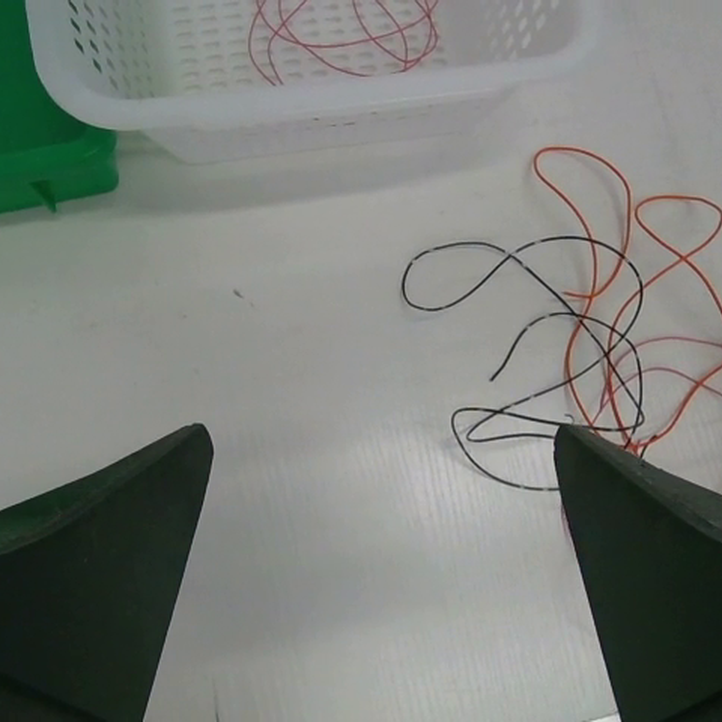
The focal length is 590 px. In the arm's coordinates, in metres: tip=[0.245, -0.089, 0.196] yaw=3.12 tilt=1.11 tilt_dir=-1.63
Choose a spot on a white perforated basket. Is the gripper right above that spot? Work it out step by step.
White perforated basket: at (161, 68)
Spot straight below the gripper: (358, 473)
Offset right in the picture ≈ -0.123 m
Offset up in the picture ≈ 0.242 m
Picture right, in the arm's axes = (cos(yaw), sin(yaw)) = (cos(3.12), sin(3.12)) = (-1.000, 0.022)
Picture up, in the arm's axes = (-sin(yaw), cos(yaw)) = (-0.022, -1.000)
Move = offset right × picture right + offset up × picture up = -0.123 × (-1.000, 0.022) + 0.242 × (-0.022, -1.000) = (0.118, -0.245) m
New position = tip + move = (0.245, -0.089) + (0.118, -0.245) = (0.363, -0.334) m
Length of the move = √(0.118² + (-0.245)²) = 0.272 m
Lined up (within 0.02 m)? 0.272 ≥ 0.02, so no
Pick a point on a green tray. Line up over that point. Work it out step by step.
Green tray: at (20, 161)
Spot straight below the gripper: (358, 473)
Offset right in the picture ≈ -0.170 m
Offset up in the picture ≈ 0.147 m
Picture right, in the arm's axes = (cos(yaw), sin(yaw)) = (cos(3.12), sin(3.12)) = (-1.000, 0.022)
Picture up, in the arm's axes = (-sin(yaw), cos(yaw)) = (-0.022, -1.000)
Move = offset right × picture right + offset up × picture up = -0.170 × (-1.000, 0.022) + 0.147 × (-0.022, -1.000) = (0.167, -0.151) m
New position = tip + move = (0.245, -0.089) + (0.167, -0.151) = (0.412, -0.240) m
Length of the move = √(0.167² + (-0.151)²) = 0.225 m
Lined up before the move (within 0.02 m)? 0.225 ≥ 0.02, so no
